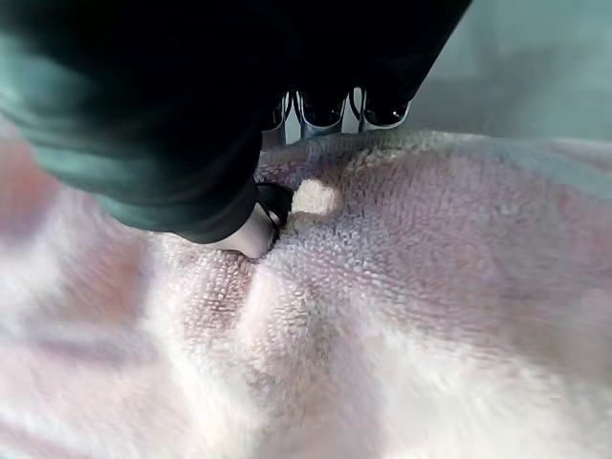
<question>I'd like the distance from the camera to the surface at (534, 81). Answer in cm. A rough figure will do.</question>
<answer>It's 16 centimetres away.</answer>
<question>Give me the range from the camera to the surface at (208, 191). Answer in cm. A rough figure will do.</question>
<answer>Close to 8 centimetres.</answer>
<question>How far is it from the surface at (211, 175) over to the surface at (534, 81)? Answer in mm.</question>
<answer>That's roughly 184 millimetres.</answer>
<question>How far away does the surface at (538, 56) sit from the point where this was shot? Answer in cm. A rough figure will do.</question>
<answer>About 16 centimetres.</answer>
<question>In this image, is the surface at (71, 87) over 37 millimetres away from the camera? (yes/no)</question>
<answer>Yes.</answer>
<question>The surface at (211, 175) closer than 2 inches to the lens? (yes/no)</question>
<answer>No.</answer>
